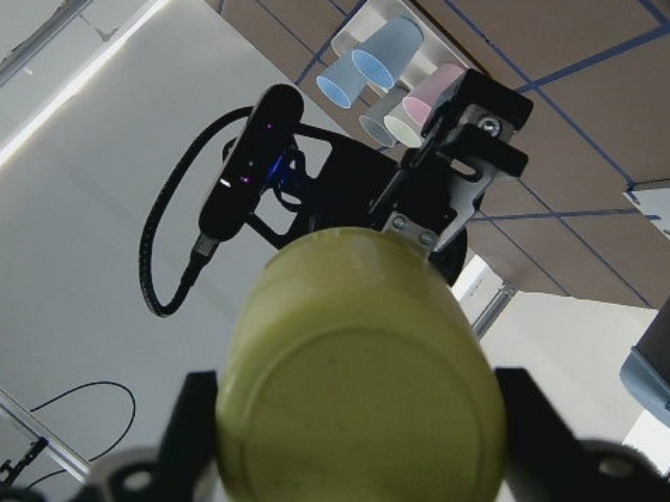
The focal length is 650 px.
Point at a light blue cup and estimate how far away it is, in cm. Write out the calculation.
Pixel: (383, 55)
Opposite edges: (366, 77), (409, 19)
Size in the image = √((409 − 366)² + (77 − 19)²) = 72 px
Physical size ≈ 10.2 cm
Distance = focal length × physical size / size in the image = 650 × 10.2 / 72 = 92.1 cm
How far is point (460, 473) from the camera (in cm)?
13.1
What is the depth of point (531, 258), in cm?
133.7
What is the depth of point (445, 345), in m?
0.134
